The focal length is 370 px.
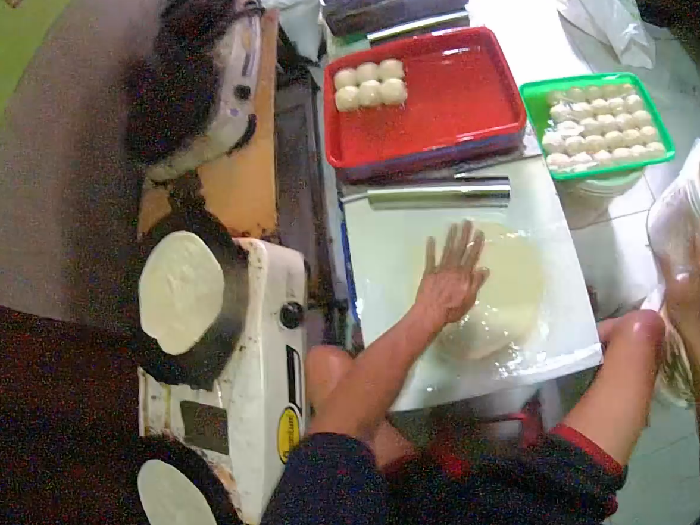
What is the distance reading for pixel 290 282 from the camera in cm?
67.1

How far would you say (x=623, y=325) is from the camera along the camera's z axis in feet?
1.590

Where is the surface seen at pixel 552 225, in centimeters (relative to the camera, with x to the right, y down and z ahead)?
(34.3, -6.2, 55.4)

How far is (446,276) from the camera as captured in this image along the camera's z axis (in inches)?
22.92

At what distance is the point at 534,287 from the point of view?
1.785 ft

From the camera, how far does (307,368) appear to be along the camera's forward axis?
64.6 cm

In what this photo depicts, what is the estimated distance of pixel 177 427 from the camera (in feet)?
2.060

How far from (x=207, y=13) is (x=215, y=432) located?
44.86 inches

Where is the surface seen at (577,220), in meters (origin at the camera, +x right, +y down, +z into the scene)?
(0.696, -0.123, 0.967)

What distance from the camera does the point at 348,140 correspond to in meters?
0.690

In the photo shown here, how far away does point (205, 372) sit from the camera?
631 millimetres

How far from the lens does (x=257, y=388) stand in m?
0.597

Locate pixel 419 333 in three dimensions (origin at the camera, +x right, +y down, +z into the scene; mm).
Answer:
(93, 97, 491)
